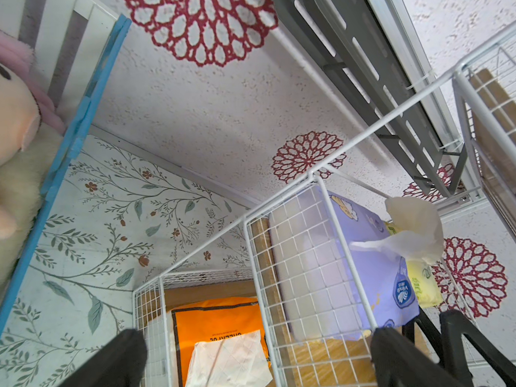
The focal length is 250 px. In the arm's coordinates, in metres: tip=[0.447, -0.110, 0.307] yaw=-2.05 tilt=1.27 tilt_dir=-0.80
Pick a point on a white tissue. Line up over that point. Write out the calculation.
White tissue: pixel (228, 373)
Spot straight below the gripper: (63, 386)
Gap right in the image ~ 0.149 m
Gap up in the image ~ 0.014 m
Image right, in the arm's axes = (cos(yaw), sin(yaw)) = (cos(-2.05), sin(-2.05)) = (-0.461, -0.887)
Image up, in the arm's axes = (-sin(yaw), cos(yaw)) = (0.887, -0.461)
Move = gap right * image right + gap up * image up = 0.149 * (-0.461, -0.887) + 0.014 * (0.887, -0.461) = (-0.056, -0.139) m
Target = tip + move = (0.447, -0.110) + (-0.056, -0.139) = (0.391, -0.249) m
Distance to move = sqrt((-0.056)**2 + (-0.139)**2) = 0.150 m
Lined up before the move (within 0.02 m)? 0.150 >= 0.02, so no
